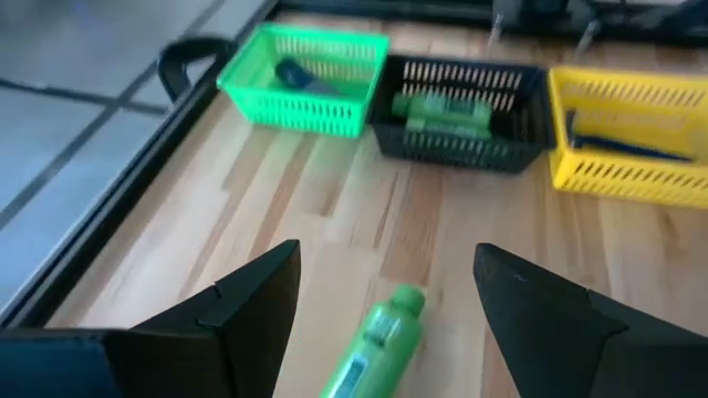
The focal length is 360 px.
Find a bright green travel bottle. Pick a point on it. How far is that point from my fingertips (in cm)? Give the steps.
Where the fingertips would meet: at (389, 264), depth ≈ 11.0 cm
Bright green travel bottle: at (367, 375), depth ≈ 21.6 cm
Forward = object depth − fingertip depth = 21.6 − 11.0 = 10.6 cm
Right of the fingertips ≈ -0.3 cm
Down from the fingertips ≈ 8.6 cm
Distance = √(forward² + right² + down²) = √(10.6² + (-0.3)² + 8.6²) = 13.7 cm
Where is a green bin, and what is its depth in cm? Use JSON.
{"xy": [343, 55], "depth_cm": 39.7}
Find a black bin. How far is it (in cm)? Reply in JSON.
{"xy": [510, 86], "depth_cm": 35.7}
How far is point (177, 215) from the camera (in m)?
0.33
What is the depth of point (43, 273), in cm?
27.6
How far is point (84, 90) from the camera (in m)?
1.89
